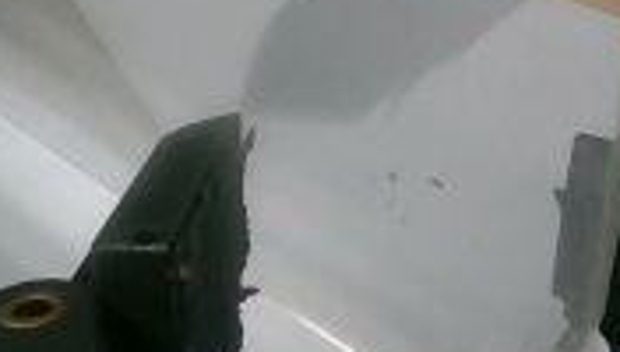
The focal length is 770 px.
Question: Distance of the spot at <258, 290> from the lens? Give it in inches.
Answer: approx. 8.8 in

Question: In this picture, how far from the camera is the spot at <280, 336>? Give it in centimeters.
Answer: approx. 21.7 cm

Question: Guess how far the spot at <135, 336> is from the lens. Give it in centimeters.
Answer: approx. 7.8 cm

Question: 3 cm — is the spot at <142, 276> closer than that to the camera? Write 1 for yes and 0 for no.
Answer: 0

